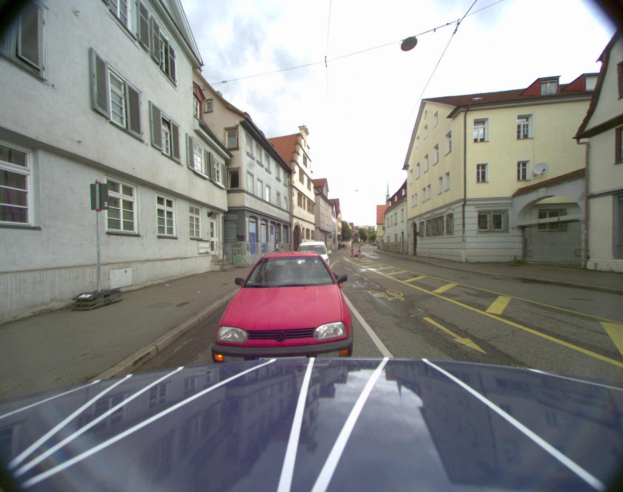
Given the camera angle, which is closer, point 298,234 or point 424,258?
point 424,258

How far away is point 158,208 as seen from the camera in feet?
27.1

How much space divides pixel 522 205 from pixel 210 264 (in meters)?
19.8

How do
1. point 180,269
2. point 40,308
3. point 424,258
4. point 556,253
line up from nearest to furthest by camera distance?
point 40,308 < point 180,269 < point 556,253 < point 424,258

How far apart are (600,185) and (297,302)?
15643 mm

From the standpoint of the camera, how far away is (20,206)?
4503 mm

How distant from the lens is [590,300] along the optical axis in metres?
6.28

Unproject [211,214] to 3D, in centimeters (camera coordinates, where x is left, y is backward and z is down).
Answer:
(579, -1252, -197)

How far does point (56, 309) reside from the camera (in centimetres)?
481

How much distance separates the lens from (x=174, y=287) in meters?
8.28

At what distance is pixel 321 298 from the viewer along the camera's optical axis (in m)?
3.11

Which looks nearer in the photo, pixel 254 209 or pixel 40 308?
pixel 40 308

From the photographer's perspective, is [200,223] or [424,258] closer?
[200,223]

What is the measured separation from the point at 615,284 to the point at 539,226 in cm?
704

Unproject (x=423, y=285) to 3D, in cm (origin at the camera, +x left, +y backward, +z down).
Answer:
(-425, -841, 143)

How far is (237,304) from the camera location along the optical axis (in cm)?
310

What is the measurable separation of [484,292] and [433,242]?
567 inches

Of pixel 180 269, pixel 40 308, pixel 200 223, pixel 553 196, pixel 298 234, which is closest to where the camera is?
pixel 40 308

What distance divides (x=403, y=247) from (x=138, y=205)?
2923 centimetres

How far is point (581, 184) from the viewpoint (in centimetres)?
1096

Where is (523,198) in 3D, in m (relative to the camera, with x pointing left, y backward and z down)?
(-13.79, -14.35, -3.30)

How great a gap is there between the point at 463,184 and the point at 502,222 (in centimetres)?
375

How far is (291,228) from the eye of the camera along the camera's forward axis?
78.4ft
